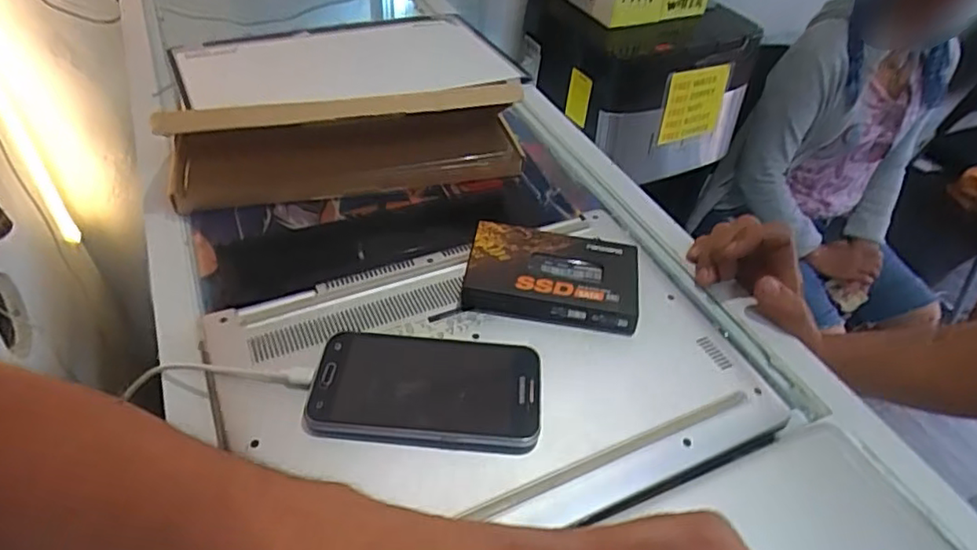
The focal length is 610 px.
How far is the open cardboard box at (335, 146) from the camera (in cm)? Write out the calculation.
Opposite edges: (170, 163), (513, 132)
Actual size across the line of sight ≈ 29.5 cm
Apparent size = √((513 − 170)² + (163 − 132)²) = 344 px
Distance from the camera = focal length × actual size ÷ apparent size = 610 × 29.5 ÷ 344 = 52.3 cm
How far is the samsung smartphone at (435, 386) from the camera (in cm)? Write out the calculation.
Opposite edges: (312, 383), (540, 402)
Actual size across the line of sight ≈ 13.2 cm
Apparent size = √((540 − 312)² + (402 − 383)²) = 229 px
Distance from the camera = focal length × actual size ÷ apparent size = 610 × 13.2 ÷ 229 = 35.2 cm
